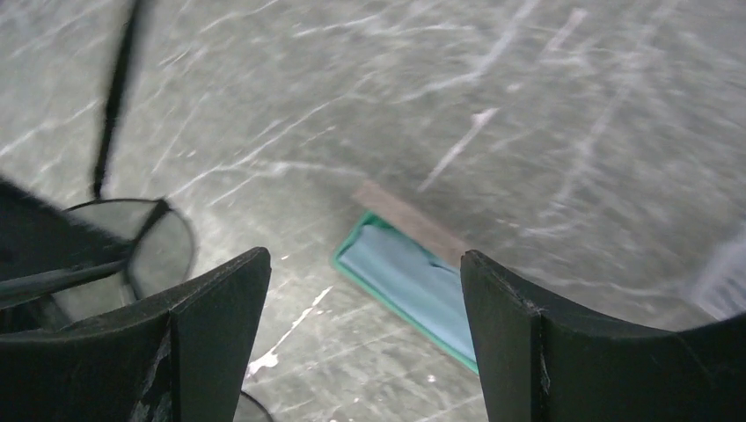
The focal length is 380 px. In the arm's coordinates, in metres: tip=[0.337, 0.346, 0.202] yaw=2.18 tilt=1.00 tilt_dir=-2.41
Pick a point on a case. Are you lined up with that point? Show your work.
Case: at (413, 273)
Where the gripper would land, going straight down: (415, 256)
Error right in the image ≈ -0.001 m
Error up in the image ≈ -0.015 m
Image right, in the arm's axes = (cos(yaw), sin(yaw)) = (cos(2.18), sin(2.18)) = (-0.572, 0.820)
Image up, in the arm's axes = (-sin(yaw), cos(yaw)) = (-0.820, -0.572)
Move = error right × image right + error up × image up = -0.001 × (-0.572, 0.820) + (-0.015) × (-0.820, -0.572) = (0.013, 0.008) m
Target = tip + move = (0.337, 0.346) + (0.013, 0.008) = (0.350, 0.354) m
Distance to move = √(0.013² + 0.008²) = 0.015 m
Lined up (within 0.02 m)? 0.015 < 0.02, so yes
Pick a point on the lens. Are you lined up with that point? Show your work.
Lens: at (142, 247)
Where the gripper would land, going straight down: (415, 256)
Error right in the image ≈ -0.092 m
Error up in the image ≈ 0.003 m
Image right, in the arm's axes = (cos(yaw), sin(yaw)) = (cos(2.18), sin(2.18)) = (-0.572, 0.820)
Image up, in the arm's axes = (-sin(yaw), cos(yaw)) = (-0.820, -0.572)
Move = error right × image right + error up × image up = -0.092 × (-0.572, 0.820) + 0.003 × (-0.820, -0.572) = (0.050, -0.077) m
Target = tip + move = (0.337, 0.346) + (0.050, -0.077) = (0.387, 0.269) m
Distance to move = √(0.050² + (-0.077)²) = 0.092 m
Lined up (within 0.02 m)? 0.092 ≥ 0.02, so no
